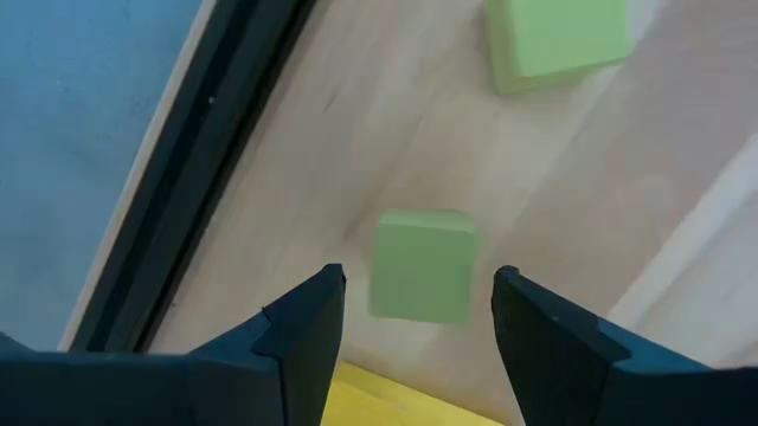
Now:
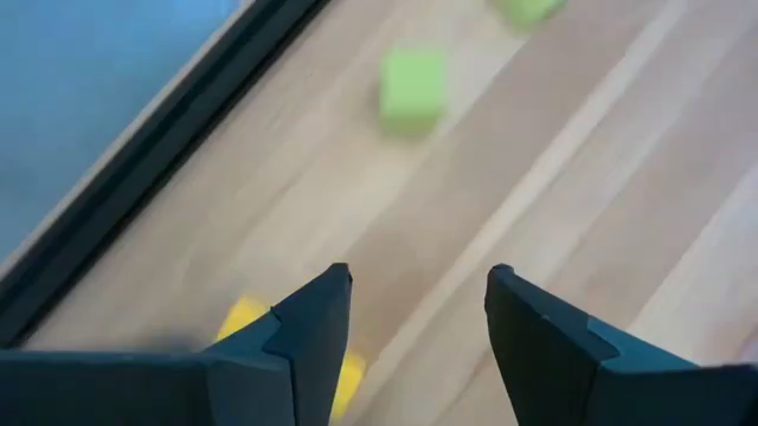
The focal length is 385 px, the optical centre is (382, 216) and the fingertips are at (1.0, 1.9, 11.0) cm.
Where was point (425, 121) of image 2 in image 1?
[577, 72]
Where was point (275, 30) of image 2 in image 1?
out of view
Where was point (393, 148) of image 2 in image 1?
[529, 110]
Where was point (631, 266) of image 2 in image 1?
out of view
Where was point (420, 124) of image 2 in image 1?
[567, 76]
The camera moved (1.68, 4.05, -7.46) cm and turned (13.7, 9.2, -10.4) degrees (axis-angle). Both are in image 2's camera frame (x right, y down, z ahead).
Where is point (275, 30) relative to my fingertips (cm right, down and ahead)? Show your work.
Same point in image 1: out of view, so can't triangulate
Estimated depth ~ 20.6 cm
Right of the camera ~ -5.8 cm
Down from the camera ~ -10.1 cm
Offset = (right, down, depth) - fingertips = (-5.8, -10.1, 20.6) - (1.0, 1.9, 11.0) = (-6.8, -12.0, 9.6) cm
Between the fingers? no
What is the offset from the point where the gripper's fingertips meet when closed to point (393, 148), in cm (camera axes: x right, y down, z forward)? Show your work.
Same point in image 1: (529, 110)
Lens distortion: small
Corrected for the turn = (529, 110) rotated by (-13.7, -9.2, 10.4) degrees = (466, 228)
Parallax in y = 228 - 148 = 80 px
Pixels from centre = 228 - 216 = 12 px
Depth = (focal length * move down - pixels from centre * move ahead) / parallax = (385 * 4.05 - 12 * (-7.46)) / 80 = (1559.25 - (-89.52)) / 80 = 1648.77 / 80 = 20.6 cm
Right of the camera = (x - centre x) * depth / focal length = (393 - 382) * 20.6 / 385 = 0.6 cm
Down from the camera = (y - centre y) * depth / focal length = (148 - 216) * 20.6 / 385 = -3.6 cm
Offset = (right, down, depth) - fingertips = (0.6, -3.6, 20.6) - (1.0, 1.9, 11.0) = (-0.4, -5.5, 9.6) cm
Between the fingers? no
